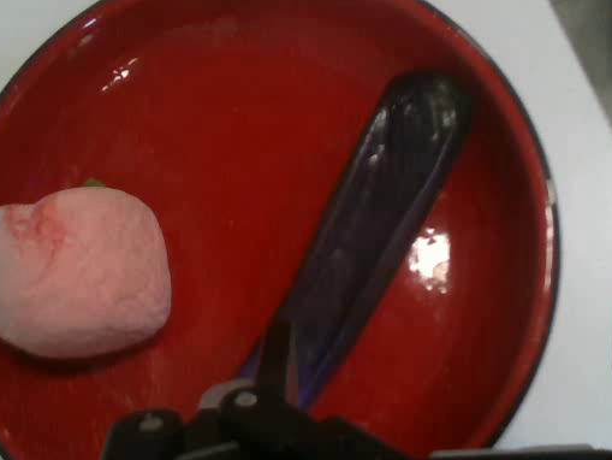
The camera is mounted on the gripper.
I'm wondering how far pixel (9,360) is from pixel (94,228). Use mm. ~75 mm.
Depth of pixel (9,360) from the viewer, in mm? ~298 mm.
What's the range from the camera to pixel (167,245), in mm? ~320 mm.
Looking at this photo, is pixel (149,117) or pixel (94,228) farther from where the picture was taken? Pixel (149,117).
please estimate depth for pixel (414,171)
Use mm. ~284 mm.
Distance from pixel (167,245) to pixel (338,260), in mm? ~83 mm.
